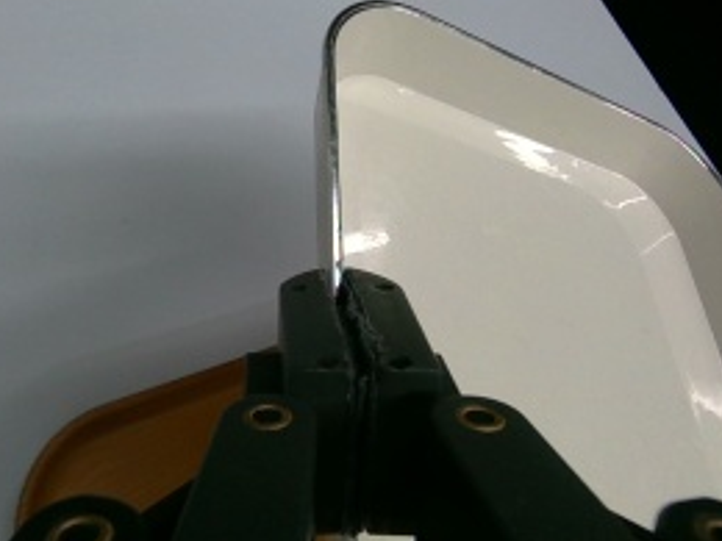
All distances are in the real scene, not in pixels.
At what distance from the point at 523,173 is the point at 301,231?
0.09 m

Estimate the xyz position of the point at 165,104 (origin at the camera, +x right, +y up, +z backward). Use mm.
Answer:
(-84, 71, -249)

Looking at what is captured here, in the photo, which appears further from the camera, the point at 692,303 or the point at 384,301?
the point at 692,303

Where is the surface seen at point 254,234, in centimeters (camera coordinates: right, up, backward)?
(-4.5, 1.5, -24.7)

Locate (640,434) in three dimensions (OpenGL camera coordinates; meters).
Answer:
(0.090, -0.054, -0.207)

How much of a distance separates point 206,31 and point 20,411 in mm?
196

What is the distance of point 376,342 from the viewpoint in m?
0.09

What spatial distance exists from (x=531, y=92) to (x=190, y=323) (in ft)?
0.48

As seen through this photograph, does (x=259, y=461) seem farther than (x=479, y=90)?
No

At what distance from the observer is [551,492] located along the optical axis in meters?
0.06

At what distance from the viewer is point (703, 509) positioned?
6.6cm

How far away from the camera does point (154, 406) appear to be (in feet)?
0.61

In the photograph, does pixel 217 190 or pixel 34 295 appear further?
pixel 217 190

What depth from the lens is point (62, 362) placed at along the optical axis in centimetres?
18.2

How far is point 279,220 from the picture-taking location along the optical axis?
0.846 ft

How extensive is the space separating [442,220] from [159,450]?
4.59 inches

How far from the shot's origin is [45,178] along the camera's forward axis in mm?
204

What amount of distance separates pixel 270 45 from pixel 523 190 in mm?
154

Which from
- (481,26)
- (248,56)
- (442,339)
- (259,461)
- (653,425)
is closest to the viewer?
(259,461)

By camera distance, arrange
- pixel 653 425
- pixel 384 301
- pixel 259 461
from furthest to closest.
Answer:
pixel 653 425
pixel 384 301
pixel 259 461

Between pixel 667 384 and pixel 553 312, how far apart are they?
5.4cm

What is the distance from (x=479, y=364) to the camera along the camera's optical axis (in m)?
0.18

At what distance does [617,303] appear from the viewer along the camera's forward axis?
0.23 metres
